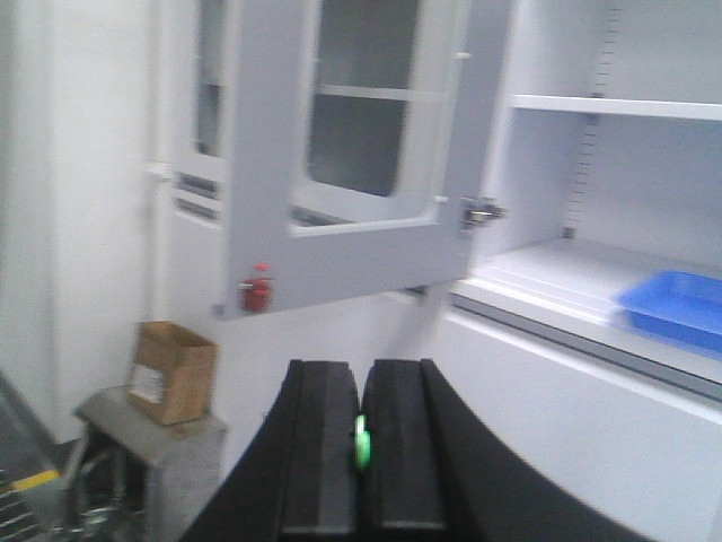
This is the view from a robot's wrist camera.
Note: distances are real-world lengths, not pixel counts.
Pixel (x=38, y=264) and pixel (x=25, y=49): distance? Round it. Reply in plain English. Answer: A straight line from pixel (x=38, y=264) to pixel (x=25, y=49) would be 0.6 m long.
Could you tell me how far apart pixel (x=265, y=342) and pixel (x=128, y=400) really are? Round it. Reply in plain English. Answer: The actual distance between pixel (x=265, y=342) and pixel (x=128, y=400) is close to 0.5 m.
Out of pixel (x=265, y=342) and pixel (x=68, y=352), which one is the farther away? Reply in plain English. Answer: Of pixel (x=265, y=342) and pixel (x=68, y=352), the one sitting further away is pixel (x=68, y=352).
distance from camera to pixel (x=423, y=270)? Round it. Reply in plain English. Answer: Pixel (x=423, y=270) lies at roughly 0.8 m from the camera.
What's the distance from my viewpoint to pixel (x=25, y=49)? Round it. Reply in plain English. Answer: The camera sees pixel (x=25, y=49) at a depth of 1.4 m.
